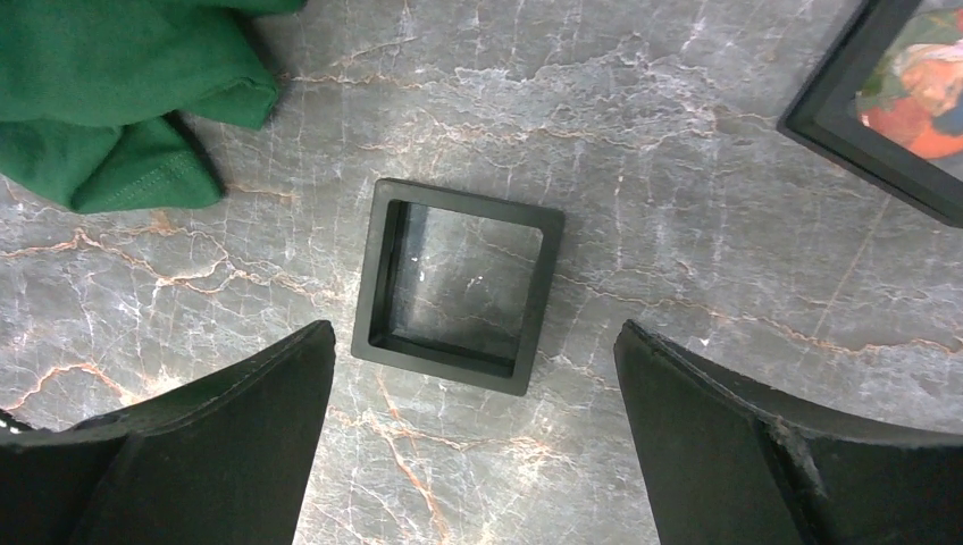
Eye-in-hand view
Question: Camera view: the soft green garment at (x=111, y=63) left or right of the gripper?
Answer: Left

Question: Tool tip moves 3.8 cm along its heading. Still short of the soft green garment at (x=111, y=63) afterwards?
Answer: Yes

